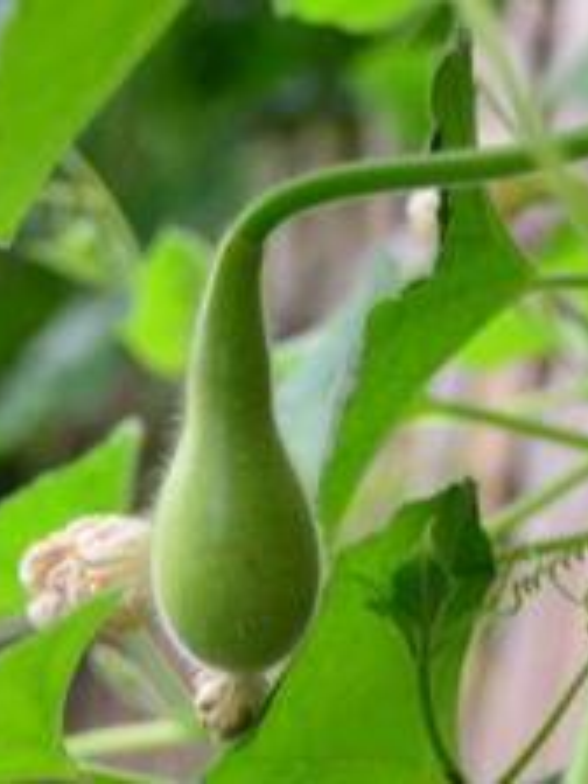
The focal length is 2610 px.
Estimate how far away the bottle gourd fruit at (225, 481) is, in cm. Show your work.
Edge pixels: (236, 233), (236, 674)
Physical span ≈ 6.5 cm
Span in the image = 674 − 233 = 441 px
Distance = focal length × physical span / span in the image = 2610 × 6.5 / 441 = 38.5 cm
